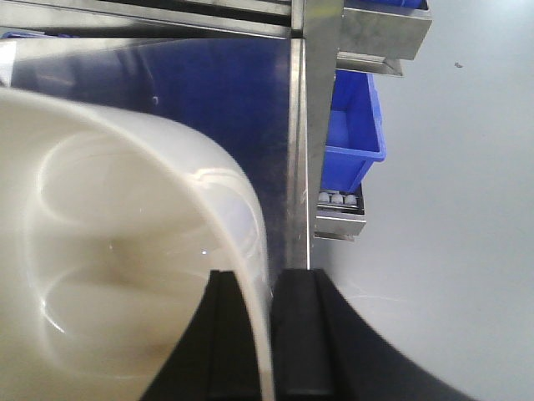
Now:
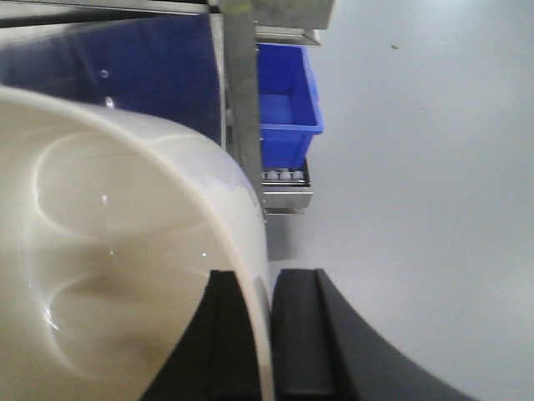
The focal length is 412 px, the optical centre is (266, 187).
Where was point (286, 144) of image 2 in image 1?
[343, 168]
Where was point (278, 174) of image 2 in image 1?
[329, 196]
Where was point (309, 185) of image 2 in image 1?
[362, 212]
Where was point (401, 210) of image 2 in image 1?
[458, 247]
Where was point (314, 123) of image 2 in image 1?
[377, 149]
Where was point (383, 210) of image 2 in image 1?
[438, 245]
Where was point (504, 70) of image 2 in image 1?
out of view
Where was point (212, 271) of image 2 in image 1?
on the gripper
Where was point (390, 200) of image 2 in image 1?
[447, 235]
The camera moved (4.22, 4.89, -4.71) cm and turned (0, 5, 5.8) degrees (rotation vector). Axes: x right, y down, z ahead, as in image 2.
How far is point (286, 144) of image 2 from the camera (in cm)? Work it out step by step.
Same point in image 1: (343, 168)
Lens distortion: small
Corrected for the turn = (343, 168) rotated by (0, -5, -5.8) degrees = (304, 162)
Shift in x = 304 - 286 = 18 px
Pixels from centre = 304 - 266 = 38 px
Depth = (focal length · move right - pixels from centre · move ahead) / shift = (412 · 4.22 - 38 · (-4.71)) / 18 = (1738.64 - (-178.98)) / 18 = 1917.62 / 18 = 106.5 cm
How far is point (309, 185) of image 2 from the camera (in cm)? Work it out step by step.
Same point in image 1: (362, 212)
Lens distortion: small
Corrected for the turn = (362, 212) rotated by (0, -5, -5.8) degrees = (327, 204)
Shift in y = 204 - 185 = 19 px
Pixels from centre = 204 - 187 = 17 px
Depth = (focal length · move down - pixels from centre · move ahead) / shift = (412 · 4.89 - 17 · (-4.71)) / 19 = (2014.68 - (-80.07)) / 19 = 2094.75 / 19 = 110.2 cm
